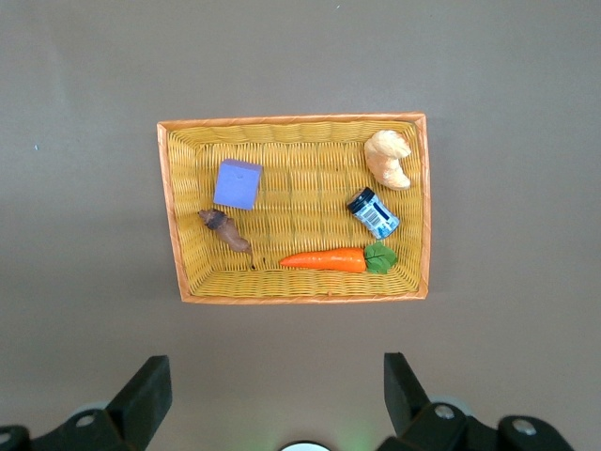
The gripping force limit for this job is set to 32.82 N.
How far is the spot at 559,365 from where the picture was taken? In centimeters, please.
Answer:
64.6
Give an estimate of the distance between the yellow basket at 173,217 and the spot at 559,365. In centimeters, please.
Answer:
71.5
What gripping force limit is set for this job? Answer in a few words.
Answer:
32.82 N
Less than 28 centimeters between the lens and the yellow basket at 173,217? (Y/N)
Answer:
N
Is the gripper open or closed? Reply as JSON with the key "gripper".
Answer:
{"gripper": "open"}
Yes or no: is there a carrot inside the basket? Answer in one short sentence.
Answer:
Yes, there is a carrot inside the basket.
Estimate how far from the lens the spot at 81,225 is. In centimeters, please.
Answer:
62.9
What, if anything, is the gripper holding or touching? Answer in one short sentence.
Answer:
The gripper is not holding or touching anything.
